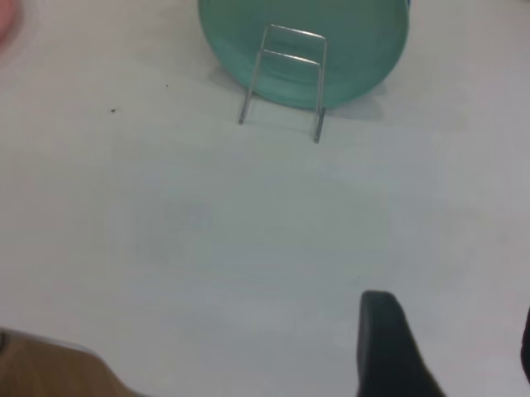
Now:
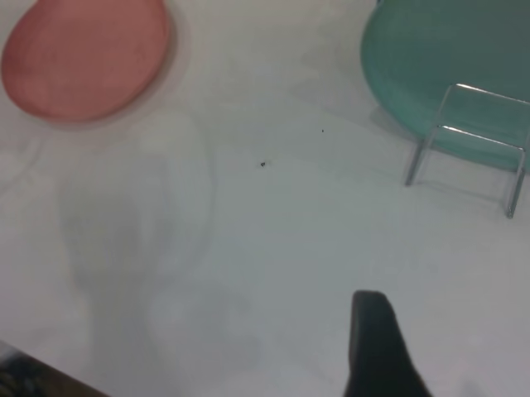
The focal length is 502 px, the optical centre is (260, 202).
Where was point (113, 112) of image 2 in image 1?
out of view
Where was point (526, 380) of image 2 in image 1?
[337, 250]
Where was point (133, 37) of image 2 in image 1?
out of view
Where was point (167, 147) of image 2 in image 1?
[17, 96]
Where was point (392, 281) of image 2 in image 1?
[233, 192]
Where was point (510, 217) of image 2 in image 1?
[317, 142]
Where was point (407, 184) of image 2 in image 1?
[239, 121]
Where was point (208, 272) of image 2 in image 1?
[65, 197]
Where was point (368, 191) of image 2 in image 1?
[210, 128]
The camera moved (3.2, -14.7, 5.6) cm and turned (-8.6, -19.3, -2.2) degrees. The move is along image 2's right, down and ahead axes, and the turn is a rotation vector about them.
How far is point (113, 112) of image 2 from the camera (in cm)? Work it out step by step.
Same point in image 1: out of view, so can't triangulate
Depth: about 54.9 cm
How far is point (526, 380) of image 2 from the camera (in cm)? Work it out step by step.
Same point in image 1: (337, 250)
Lens distortion: small
Without the rotation = (337, 250) rotated by (8.6, 19.3, 2.2) degrees = (526, 182)
Shift in y = 182 - 380 = -198 px
Pixels from centre = 182 - 202 = -20 px
Depth = (focal length * move down - pixels from centre * move ahead) / shift = (502 * (-14.7) - (-20) * 5.6) / (-198) = (-7379.4 - (-112)) / (-198) = -7267.4 / (-198) = 36.7 cm
